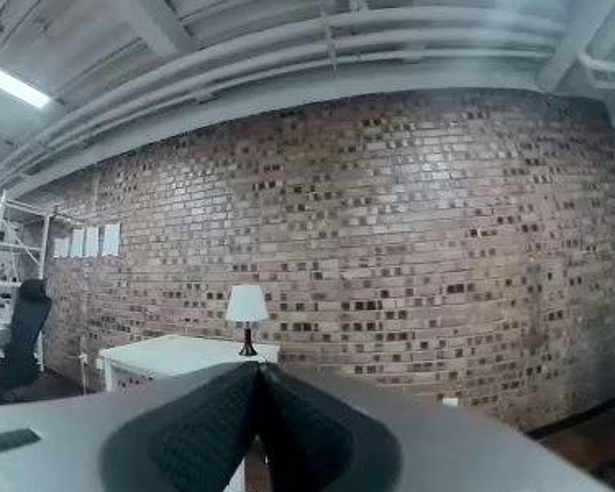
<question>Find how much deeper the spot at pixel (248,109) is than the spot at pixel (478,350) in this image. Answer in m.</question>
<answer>0.40 meters</answer>
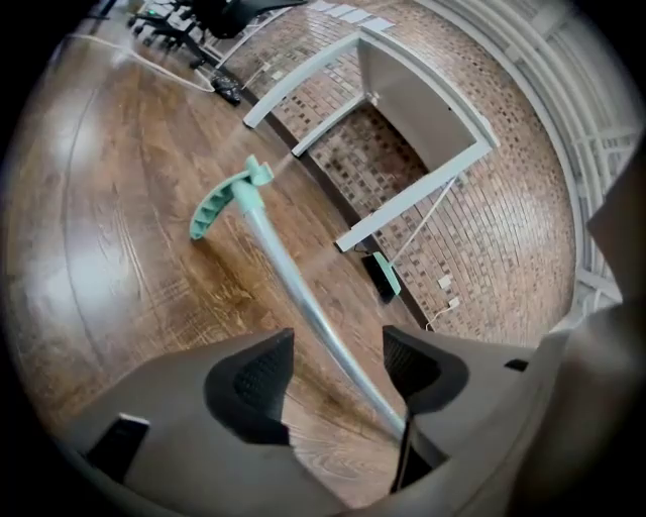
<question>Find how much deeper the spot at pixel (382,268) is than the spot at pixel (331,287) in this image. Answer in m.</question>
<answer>0.35 meters</answer>
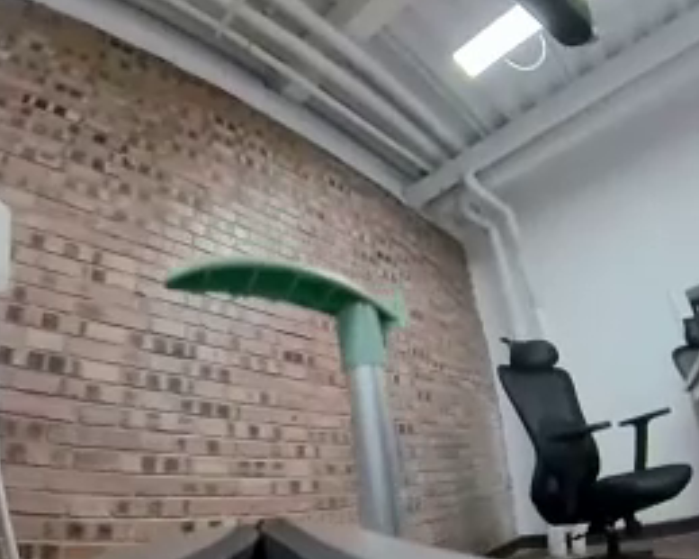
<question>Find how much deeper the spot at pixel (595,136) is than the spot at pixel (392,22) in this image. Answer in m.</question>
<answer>0.58 meters</answer>
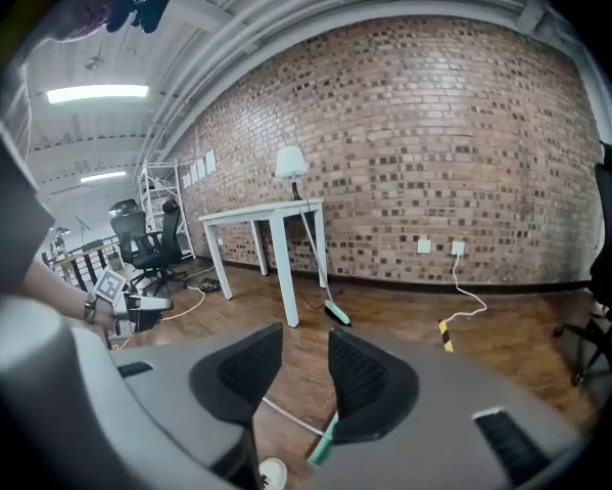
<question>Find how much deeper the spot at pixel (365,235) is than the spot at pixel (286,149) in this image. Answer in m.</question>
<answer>0.23 meters</answer>
